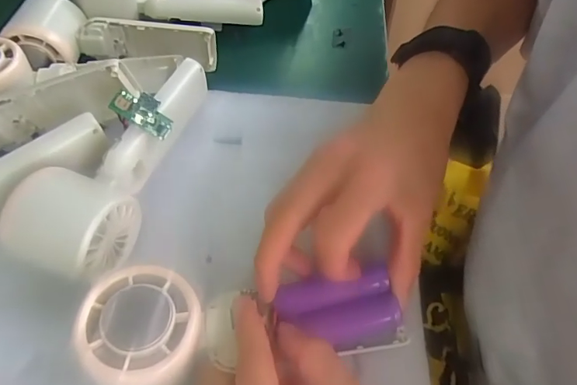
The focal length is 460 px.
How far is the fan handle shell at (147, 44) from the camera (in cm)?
39.0
